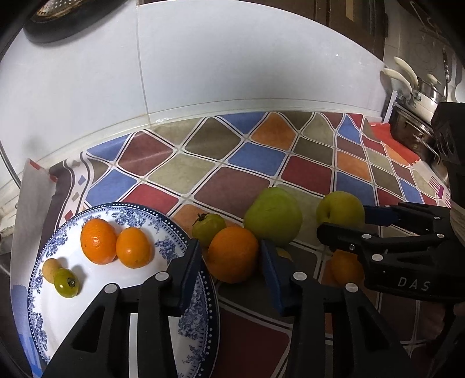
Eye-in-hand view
[request] Please provide the camera-relative position of the big green apple as an (x, y, z) triple in mm, using the convention x right, y down, z forward.
[reply] 32, 13, 128
